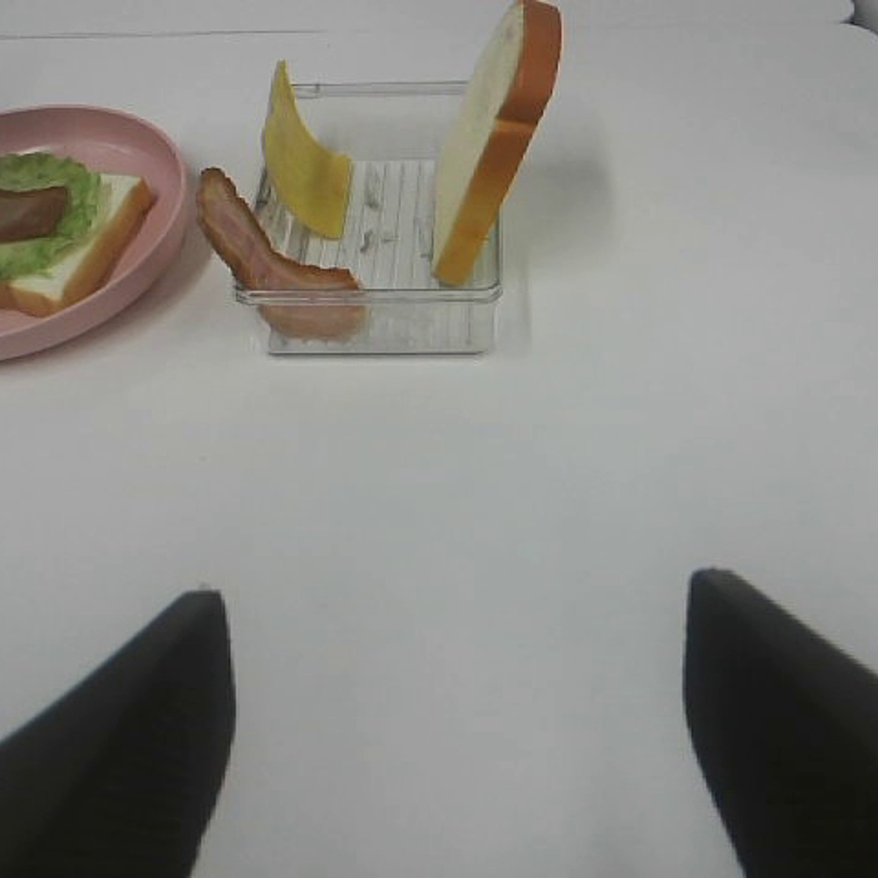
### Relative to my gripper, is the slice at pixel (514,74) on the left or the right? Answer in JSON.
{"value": "right"}

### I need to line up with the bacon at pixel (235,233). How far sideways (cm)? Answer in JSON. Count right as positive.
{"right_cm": -9.4}

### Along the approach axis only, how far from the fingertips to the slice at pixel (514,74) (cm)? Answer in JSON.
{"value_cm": 32.4}

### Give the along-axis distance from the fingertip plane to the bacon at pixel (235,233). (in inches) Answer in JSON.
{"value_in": 13.4}

